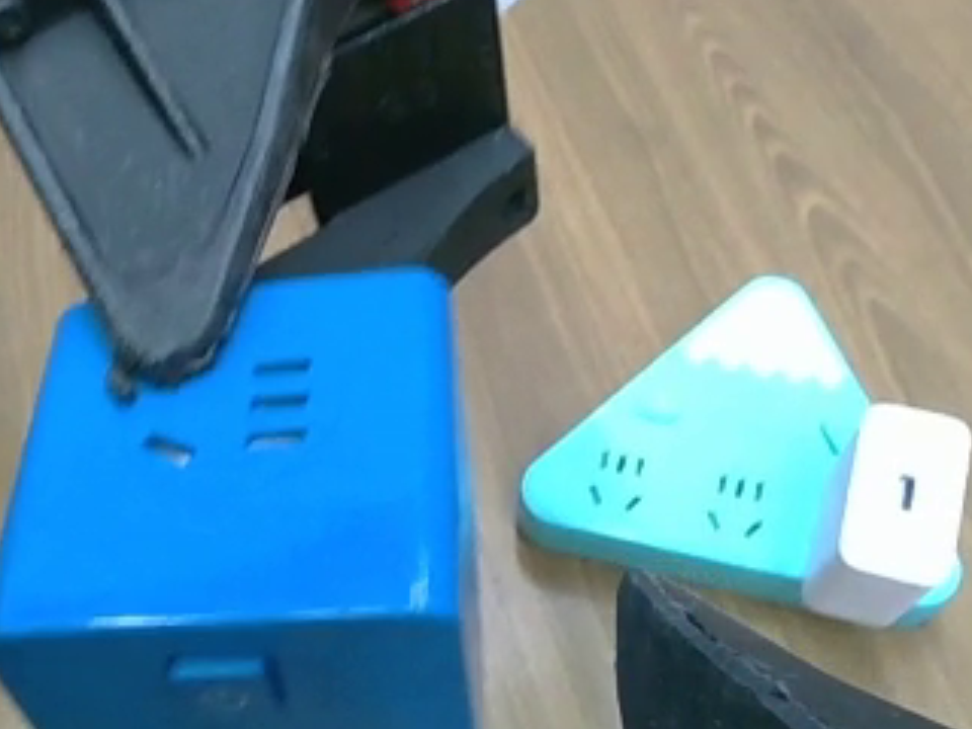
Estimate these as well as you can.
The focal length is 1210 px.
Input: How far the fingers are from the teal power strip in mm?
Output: The teal power strip lies roughly 309 millimeters from the fingertips.
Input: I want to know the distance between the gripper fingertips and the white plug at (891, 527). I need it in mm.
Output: The Euclidean distance from the gripper fingertips to the white plug at (891, 527) is 270 millimeters.
